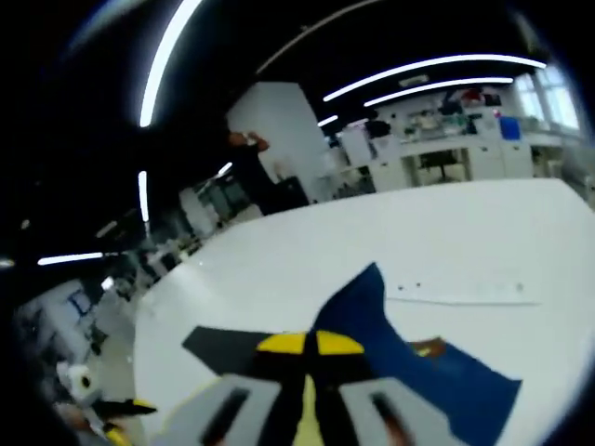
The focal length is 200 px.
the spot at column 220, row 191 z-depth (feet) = 17
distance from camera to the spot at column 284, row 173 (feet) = 9
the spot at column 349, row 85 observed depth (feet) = 11
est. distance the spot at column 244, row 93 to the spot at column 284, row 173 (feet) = 5
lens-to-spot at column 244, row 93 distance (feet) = 8
